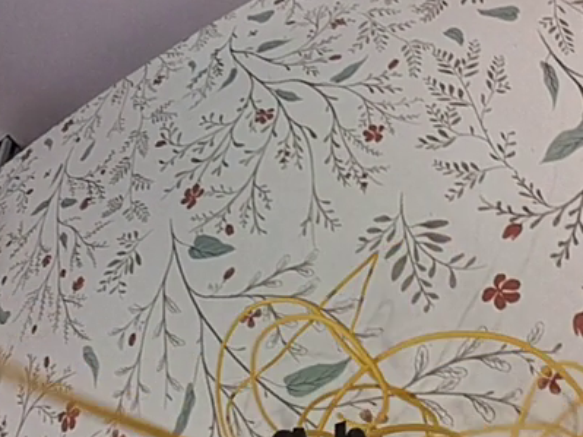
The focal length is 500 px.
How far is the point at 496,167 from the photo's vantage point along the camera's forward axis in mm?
239

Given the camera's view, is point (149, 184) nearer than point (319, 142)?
No

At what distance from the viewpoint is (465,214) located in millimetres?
232

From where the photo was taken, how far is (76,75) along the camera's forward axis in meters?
0.548

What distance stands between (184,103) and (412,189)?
23.0 cm

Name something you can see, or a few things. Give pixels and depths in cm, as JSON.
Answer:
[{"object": "coil", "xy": [425, 379], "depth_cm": 19.6}]

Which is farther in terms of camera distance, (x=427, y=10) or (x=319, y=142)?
(x=427, y=10)

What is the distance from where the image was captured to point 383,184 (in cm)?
26.5

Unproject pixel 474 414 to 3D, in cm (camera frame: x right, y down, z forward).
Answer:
(7.1, 7.8, 17.8)

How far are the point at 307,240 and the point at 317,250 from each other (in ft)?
0.033

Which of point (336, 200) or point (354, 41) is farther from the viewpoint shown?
point (354, 41)

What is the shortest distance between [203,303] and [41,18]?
16.48 inches

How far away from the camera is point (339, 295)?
0.237 m

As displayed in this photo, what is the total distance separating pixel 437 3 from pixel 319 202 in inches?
7.48

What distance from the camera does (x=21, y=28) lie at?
486 millimetres

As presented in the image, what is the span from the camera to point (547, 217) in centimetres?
21.1

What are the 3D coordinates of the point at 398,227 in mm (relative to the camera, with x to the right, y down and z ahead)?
(53, 5, 246)

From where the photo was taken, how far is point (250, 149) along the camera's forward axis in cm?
33.1
